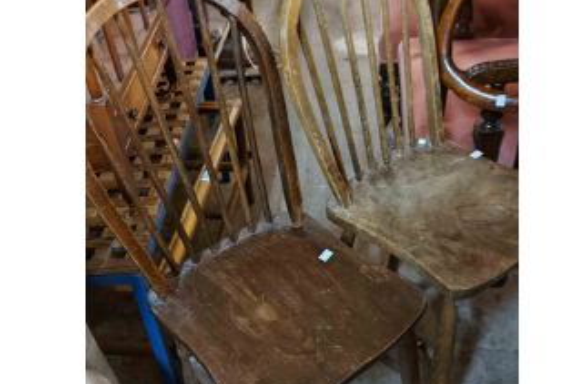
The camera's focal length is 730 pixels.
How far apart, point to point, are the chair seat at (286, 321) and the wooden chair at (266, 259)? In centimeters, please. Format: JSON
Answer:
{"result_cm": 14.0}
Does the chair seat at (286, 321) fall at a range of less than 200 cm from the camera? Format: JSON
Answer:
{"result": true}
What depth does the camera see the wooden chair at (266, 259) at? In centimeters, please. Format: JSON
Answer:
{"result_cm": 117.7}
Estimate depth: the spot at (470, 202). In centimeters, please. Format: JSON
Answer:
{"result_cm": 123.3}
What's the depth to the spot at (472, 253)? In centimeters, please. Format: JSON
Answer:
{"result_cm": 114.2}
